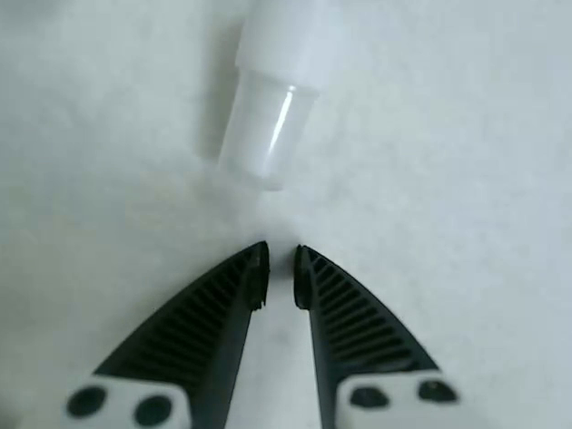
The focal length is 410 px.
**For this image, determine the depth of the spot at (160, 94).
[A] 56 millimeters
[B] 259 millimeters
[C] 555 millimeters
[D] 121 millimeters**
D

**The spot at (449, 126) to the spot at (368, 358), how far?
[A] 52 millimeters
[B] 91 millimeters**
B

**Checking: how far is the spot at (449, 126) from my camera right now?
[A] 552 millimeters
[B] 142 millimeters
[C] 223 millimeters
[D] 351 millimeters**
B

**depth from camera for the spot at (368, 358)
[A] 47 millimeters
[B] 87 millimeters**
B

